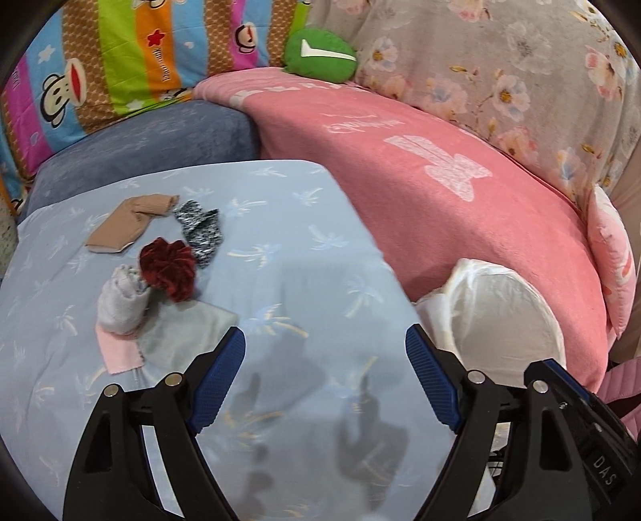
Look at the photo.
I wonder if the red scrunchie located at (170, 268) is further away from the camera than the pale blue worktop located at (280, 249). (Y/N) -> N
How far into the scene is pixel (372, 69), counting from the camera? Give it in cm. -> 85.4 cm
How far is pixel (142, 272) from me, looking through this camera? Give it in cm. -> 16.6 cm
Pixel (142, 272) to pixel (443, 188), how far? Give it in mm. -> 425 mm
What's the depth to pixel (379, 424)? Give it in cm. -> 16.5 cm
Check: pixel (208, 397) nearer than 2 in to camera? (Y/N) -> N
